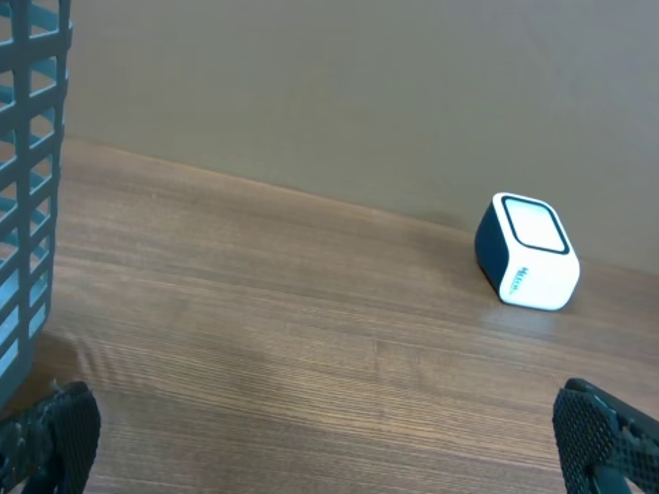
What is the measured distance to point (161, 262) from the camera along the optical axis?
40.8 centimetres

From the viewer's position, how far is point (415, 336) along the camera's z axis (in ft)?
1.336

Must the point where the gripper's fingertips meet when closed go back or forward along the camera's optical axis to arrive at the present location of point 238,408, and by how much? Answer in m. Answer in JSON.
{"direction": "forward", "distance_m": 0.200}

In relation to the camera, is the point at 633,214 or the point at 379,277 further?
the point at 633,214

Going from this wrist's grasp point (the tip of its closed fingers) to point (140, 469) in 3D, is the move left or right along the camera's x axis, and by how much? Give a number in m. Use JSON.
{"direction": "left", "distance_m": 0.103}

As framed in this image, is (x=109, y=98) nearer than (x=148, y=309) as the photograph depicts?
No

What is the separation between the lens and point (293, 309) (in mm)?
398

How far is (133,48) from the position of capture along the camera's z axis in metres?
0.536

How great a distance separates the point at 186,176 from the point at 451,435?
0.439 m

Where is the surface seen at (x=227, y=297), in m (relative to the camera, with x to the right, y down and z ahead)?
(-0.089, 0.044, 0.390)

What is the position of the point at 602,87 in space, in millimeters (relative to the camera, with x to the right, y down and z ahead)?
(337, -198, 547)

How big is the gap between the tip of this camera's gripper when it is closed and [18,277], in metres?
0.220

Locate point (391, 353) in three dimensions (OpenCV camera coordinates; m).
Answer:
(0.053, 0.091, 0.379)

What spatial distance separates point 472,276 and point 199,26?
1.439 feet

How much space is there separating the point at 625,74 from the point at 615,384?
373 millimetres

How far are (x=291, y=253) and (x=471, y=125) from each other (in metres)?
0.295

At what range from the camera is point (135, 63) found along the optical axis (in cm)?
54.5

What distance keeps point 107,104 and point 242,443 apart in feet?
1.593

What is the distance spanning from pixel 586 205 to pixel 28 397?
26.53 inches

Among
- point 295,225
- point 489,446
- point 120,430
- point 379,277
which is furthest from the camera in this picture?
point 295,225

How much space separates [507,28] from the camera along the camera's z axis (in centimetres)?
51.6

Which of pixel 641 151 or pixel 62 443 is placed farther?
pixel 641 151

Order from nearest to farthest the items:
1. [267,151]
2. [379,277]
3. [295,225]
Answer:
1. [379,277]
2. [295,225]
3. [267,151]

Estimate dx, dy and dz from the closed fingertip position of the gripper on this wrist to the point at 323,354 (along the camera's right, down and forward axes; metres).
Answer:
(-0.004, 0.053, 0.264)

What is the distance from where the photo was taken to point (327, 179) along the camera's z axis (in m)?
0.618

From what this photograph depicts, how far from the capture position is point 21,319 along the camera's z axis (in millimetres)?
252

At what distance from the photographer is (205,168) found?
61.3 cm
